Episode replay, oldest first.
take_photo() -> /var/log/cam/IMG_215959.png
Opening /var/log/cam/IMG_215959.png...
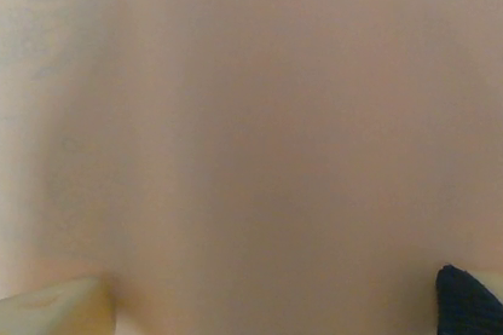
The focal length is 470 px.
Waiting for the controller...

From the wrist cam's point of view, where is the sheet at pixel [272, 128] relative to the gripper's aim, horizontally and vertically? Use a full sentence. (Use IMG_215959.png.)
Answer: Getting the TCP in line with the sheet at pixel [272, 128] takes 0.2 cm to the left and 3.2 cm up.
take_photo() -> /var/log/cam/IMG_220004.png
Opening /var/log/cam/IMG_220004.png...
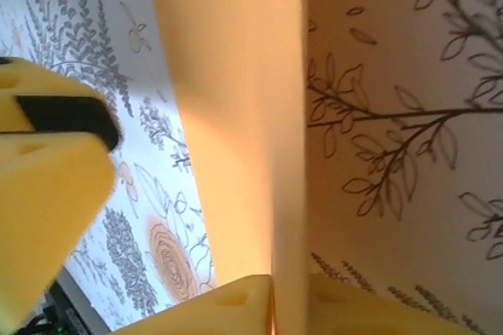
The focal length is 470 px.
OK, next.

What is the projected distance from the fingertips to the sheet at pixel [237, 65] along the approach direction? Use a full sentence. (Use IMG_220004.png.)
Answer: Depth-wise, along the approach, the sheet at pixel [237, 65] lies in front of the fingers by 3.7 cm.
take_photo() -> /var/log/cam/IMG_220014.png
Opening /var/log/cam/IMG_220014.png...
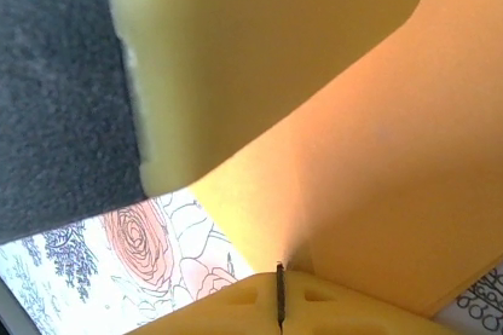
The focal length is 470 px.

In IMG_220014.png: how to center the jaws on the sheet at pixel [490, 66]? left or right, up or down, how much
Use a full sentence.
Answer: To face the sheet at pixel [490, 66] head-on, the hand should translate 2.5 cm to the right and 5.3 cm up.
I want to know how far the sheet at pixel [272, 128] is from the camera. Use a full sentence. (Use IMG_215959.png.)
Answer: In camera coordinates, the sheet at pixel [272, 128] has a depth of 8.9 cm.
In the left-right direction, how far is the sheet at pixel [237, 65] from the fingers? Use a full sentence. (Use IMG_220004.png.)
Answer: Centering the tool tip on the sheet at pixel [237, 65] calls for a sideways translation of 1.0 cm to the left.
